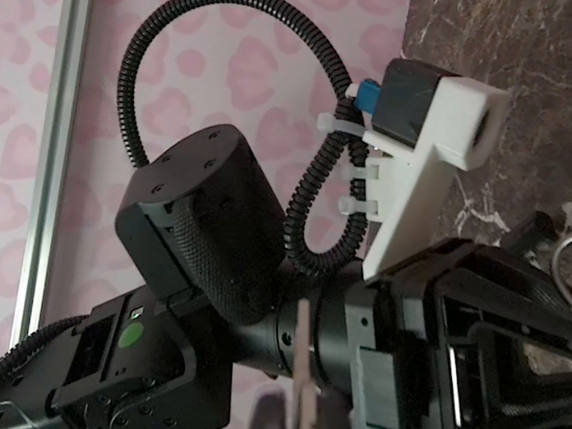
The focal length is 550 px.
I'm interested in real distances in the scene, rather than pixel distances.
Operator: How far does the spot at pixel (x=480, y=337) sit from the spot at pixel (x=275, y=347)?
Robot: Estimated: 0.100 m.
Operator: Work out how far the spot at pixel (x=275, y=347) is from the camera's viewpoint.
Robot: The camera is 0.275 m from the spot at pixel (x=275, y=347).
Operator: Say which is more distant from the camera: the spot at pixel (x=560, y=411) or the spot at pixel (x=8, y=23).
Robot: The spot at pixel (x=8, y=23).
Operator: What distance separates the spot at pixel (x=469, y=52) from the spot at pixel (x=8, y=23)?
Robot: Straight line: 0.538 m.
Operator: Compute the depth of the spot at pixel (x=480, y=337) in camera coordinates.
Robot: About 0.212 m.
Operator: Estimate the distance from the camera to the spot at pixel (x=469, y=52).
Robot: About 0.460 m.
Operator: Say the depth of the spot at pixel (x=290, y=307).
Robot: The camera is 0.266 m from the spot at pixel (x=290, y=307).
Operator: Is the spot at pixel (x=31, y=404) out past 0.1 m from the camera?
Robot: yes
